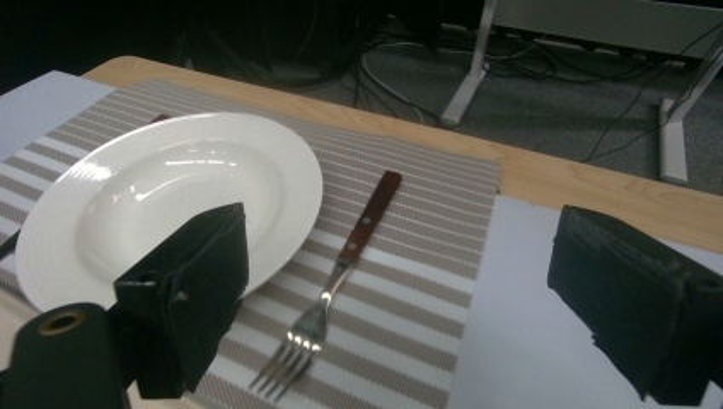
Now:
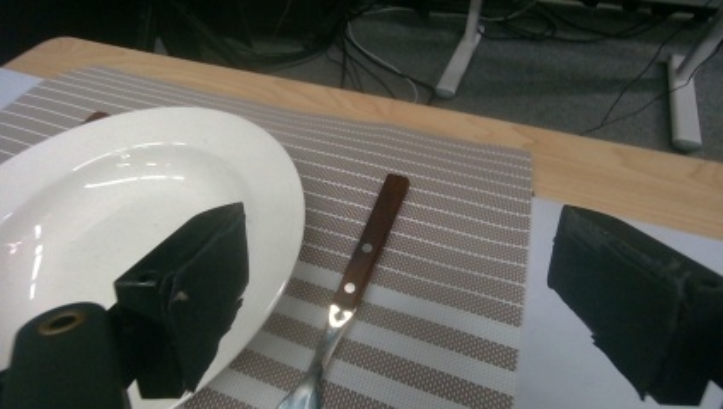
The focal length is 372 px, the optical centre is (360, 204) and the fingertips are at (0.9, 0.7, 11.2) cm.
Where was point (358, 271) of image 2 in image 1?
[359, 236]
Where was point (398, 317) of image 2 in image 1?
[386, 269]
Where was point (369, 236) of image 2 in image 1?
[368, 213]
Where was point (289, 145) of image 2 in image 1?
[311, 147]
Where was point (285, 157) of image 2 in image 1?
[311, 155]
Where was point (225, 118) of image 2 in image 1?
[266, 123]
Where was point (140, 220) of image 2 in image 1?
[200, 193]
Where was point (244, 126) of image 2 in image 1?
[283, 131]
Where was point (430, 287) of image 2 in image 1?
[411, 250]
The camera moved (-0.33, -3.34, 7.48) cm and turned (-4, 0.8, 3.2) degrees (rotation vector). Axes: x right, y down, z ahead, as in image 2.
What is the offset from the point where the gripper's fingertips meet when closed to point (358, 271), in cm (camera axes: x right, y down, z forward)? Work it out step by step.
Same point in image 1: (359, 236)
Lens distortion: small
Corrected for the turn = (359, 236) rotated by (4, -0.8, -3.2) degrees = (355, 210)
Parallax in y = 210 - 271 = -61 px
Pixels from centre = 210 - 204 = 6 px
Depth = (focal length × move down - pixels from centre × move ahead) / parallax = (372 × (-3.34) - 6 × 7.48) / (-61) = (-1242.48 - 44.88) / (-61) = -1287.36 / (-61) = 21.1 cm
Right of the camera = (x - centre x) × depth / focal length = (358 - 360) × 21.1 / 372 = -0.1 cm
Down from the camera = (y - centre y) × depth / focal length = (271 - 204) × 21.1 / 372 = 3.8 cm
From the fingertips = (right, down, depth) - fingertips = (-0.1, 3.8, 21.1) - (0.9, 0.7, 11.2) = (-1.0, 3.1, 9.9) cm
Between the fingers? no
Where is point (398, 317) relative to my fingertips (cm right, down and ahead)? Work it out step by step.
Same point in image 1: (386, 269)
Lens distortion: small
Corrected for the turn = (386, 269) rotated by (4, -0.8, -3.2) degrees = (383, 241)
Parallax in y = 241 - 317 = -76 px
Pixels from centre = 241 - 204 = 37 px
Depth = (focal length × move down - pixels from centre × move ahead) / parallax = (372 × (-3.34) - 37 × 7.48) / (-76) = (-1242.48 - 276.76) / (-76) = -1519.24 / (-76) = 20.0 cm
Right of the camera = (x - centre x) × depth / focal length = (398 - 360) × 20.0 / 372 = 2.0 cm
Down from the camera = (y - centre y) × depth / focal length = (317 - 204) × 20.0 / 372 = 6.1 cm
From the fingertips = (right, down, depth) - fingertips = (2.0, 6.1, 20.0) - (0.9, 0.7, 11.2) = (1.1, 5.4, 8.8) cm
Between the fingers? no
